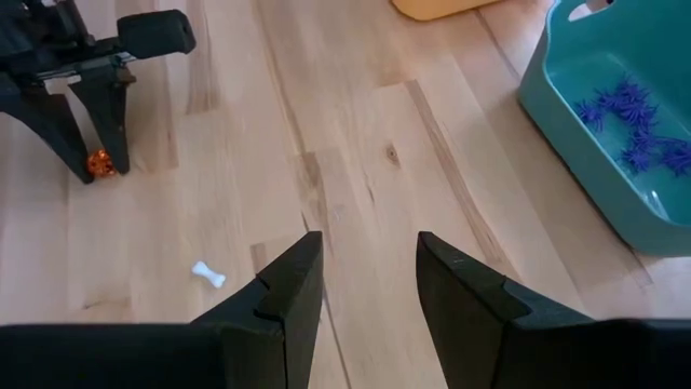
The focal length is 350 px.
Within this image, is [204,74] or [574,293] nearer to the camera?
[574,293]

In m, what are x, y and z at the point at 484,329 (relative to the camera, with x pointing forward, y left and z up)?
(0.067, -0.027, -0.026)

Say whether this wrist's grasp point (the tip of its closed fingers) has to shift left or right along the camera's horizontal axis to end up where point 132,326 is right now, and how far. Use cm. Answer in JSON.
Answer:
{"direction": "left", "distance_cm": 3.1}

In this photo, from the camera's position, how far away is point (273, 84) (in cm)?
31.6

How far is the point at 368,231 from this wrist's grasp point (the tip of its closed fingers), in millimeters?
156

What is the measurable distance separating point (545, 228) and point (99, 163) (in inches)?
13.78

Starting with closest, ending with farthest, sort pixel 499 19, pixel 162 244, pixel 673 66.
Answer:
pixel 162 244, pixel 673 66, pixel 499 19

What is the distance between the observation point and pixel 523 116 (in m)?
0.305

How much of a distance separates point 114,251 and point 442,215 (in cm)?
24.6

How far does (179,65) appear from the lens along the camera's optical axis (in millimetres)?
324

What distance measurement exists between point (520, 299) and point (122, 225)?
0.282 metres

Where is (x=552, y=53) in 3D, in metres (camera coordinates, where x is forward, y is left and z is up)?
(0.297, -0.179, 0.119)

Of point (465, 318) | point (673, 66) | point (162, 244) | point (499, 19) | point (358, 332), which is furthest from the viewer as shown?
point (499, 19)

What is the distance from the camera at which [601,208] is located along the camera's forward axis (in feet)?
0.864

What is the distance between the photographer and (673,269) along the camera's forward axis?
0.255m

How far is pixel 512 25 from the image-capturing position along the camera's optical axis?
347 mm

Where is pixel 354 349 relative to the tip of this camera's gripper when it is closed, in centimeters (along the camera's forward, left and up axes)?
(12.3, 0.3, -8.6)

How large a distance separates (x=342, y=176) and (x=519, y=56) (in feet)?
0.695

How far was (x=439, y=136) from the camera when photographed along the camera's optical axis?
297 mm

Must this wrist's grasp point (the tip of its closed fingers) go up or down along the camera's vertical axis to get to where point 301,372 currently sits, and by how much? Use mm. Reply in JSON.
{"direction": "down", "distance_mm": 21}

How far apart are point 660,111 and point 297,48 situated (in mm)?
328

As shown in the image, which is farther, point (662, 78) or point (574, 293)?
point (662, 78)

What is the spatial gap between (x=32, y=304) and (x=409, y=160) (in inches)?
11.55

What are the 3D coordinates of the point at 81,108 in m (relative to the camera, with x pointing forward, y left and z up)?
(0.304, 0.230, 0.074)

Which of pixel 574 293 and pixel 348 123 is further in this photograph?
pixel 348 123

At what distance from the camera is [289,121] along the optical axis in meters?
0.301

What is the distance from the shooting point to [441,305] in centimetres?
8.6
